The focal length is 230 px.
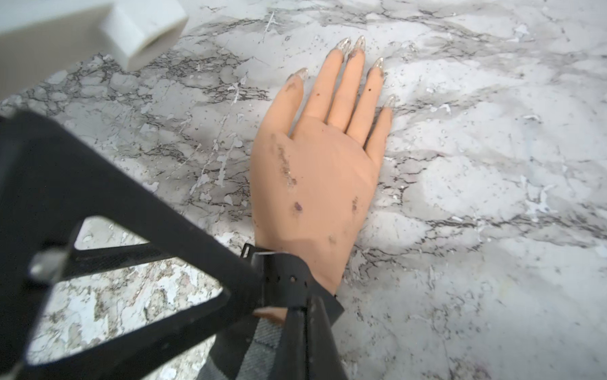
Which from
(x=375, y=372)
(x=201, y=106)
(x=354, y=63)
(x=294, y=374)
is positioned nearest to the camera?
(x=294, y=374)

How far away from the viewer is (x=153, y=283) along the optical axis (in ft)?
0.542

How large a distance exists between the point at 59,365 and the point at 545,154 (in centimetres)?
26.5

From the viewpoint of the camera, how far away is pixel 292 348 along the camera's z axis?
70 millimetres

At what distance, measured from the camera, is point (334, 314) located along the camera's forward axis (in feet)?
0.365

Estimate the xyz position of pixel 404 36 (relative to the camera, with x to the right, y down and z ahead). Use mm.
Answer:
(98, -140, 220)

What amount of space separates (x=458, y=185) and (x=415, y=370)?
0.115 metres

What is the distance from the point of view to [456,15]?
0.223 m

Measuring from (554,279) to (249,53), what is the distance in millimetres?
294

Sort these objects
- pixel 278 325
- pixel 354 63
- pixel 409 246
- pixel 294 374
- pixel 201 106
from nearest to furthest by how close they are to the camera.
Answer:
pixel 294 374, pixel 278 325, pixel 409 246, pixel 354 63, pixel 201 106

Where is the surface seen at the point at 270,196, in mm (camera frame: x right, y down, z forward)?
(-17, 3, 116)

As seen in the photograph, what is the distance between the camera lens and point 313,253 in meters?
0.116

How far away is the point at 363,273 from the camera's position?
154 mm

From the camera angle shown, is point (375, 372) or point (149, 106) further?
point (149, 106)

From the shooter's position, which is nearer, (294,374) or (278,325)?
(294,374)

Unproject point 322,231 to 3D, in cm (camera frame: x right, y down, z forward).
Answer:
(1.0, 2.0, 11.9)

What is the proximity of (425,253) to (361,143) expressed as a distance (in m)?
0.081

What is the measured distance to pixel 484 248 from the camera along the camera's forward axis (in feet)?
0.497

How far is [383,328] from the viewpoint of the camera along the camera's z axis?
0.467ft

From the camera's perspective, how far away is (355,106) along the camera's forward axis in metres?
0.197

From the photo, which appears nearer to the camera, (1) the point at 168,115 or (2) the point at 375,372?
(2) the point at 375,372

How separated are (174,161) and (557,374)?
28.6 cm

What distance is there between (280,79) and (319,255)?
0.553ft
